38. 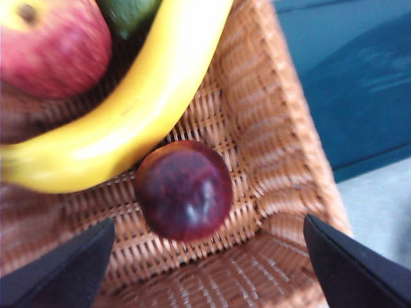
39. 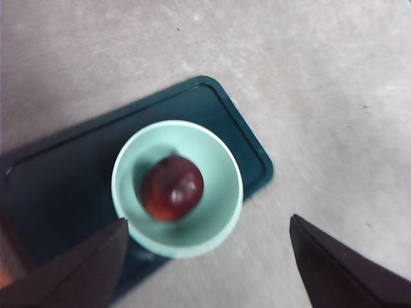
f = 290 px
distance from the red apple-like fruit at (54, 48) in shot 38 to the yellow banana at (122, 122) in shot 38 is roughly 50 millimeters
